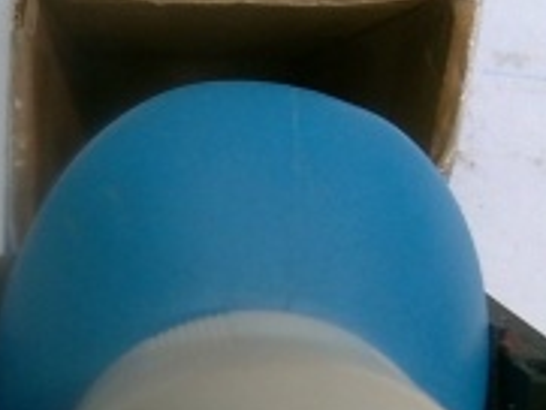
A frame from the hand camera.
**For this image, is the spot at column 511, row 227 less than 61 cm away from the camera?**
yes

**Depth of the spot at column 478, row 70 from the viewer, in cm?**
The depth is 33.3 cm.

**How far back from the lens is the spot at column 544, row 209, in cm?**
The camera is 34.5 cm from the spot at column 544, row 209.

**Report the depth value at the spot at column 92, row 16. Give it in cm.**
Looks like 16.5 cm.

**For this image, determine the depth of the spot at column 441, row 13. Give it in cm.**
The camera is 16.0 cm from the spot at column 441, row 13.

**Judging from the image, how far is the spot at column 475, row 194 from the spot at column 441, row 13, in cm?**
They're about 19.1 cm apart.

